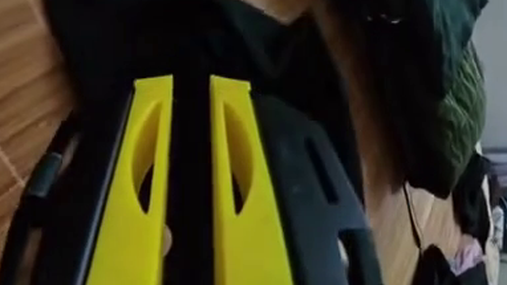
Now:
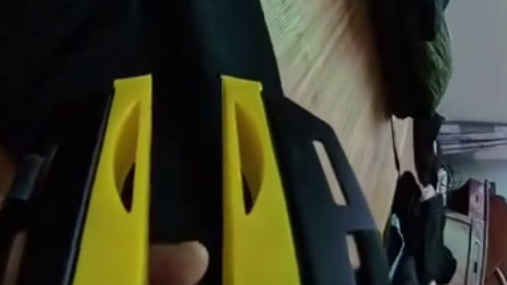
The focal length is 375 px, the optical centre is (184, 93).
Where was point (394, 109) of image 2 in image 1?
[407, 176]
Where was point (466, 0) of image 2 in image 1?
out of view
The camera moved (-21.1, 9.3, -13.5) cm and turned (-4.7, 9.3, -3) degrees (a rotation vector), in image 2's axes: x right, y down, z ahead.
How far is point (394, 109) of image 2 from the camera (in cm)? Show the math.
In image 1: (407, 176)
Lens distortion: too large to triangulate
Depth by eye ≈ 84.8 cm
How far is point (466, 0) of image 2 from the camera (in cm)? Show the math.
In image 1: out of view, so can't triangulate
Depth by eye ≈ 198.9 cm
